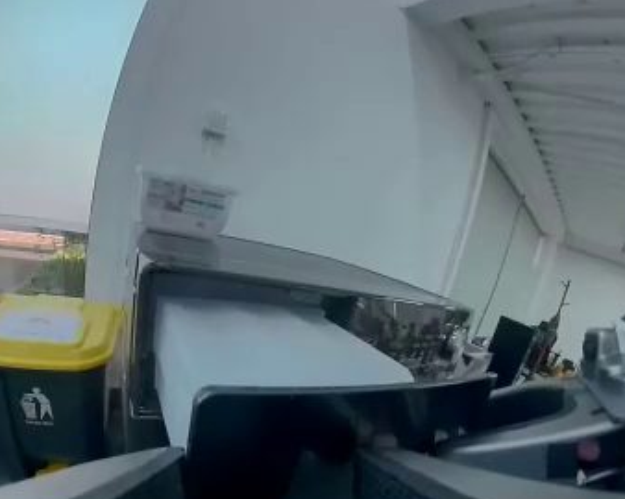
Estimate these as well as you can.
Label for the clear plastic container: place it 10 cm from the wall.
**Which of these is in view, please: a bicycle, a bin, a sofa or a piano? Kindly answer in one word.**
Bin

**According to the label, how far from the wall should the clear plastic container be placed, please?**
The label says it should be placed 10 cm from the wall.

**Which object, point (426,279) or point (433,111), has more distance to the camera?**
point (426,279)

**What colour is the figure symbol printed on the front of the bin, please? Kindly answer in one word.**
White

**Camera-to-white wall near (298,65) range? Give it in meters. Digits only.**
1.14

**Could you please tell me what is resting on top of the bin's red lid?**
The bin's lid is actually yellow, and a white sheet or label is on top of it.

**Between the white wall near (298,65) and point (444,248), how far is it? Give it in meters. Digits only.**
1.59

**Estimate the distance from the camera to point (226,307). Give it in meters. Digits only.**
0.19

